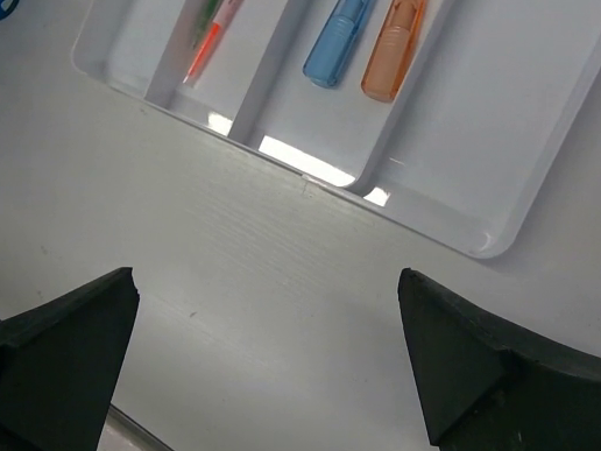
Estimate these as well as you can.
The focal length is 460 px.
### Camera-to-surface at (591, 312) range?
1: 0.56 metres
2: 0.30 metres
2

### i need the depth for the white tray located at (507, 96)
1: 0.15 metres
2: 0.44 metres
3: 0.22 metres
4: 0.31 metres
4

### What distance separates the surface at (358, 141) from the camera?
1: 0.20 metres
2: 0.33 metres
2

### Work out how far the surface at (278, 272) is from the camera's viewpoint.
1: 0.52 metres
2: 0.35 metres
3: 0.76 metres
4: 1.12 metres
2

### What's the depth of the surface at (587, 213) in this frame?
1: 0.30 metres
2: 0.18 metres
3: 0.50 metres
1

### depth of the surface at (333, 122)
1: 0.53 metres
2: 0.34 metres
2

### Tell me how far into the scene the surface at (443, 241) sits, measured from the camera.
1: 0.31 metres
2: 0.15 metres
1

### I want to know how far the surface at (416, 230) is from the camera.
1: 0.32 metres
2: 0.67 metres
1

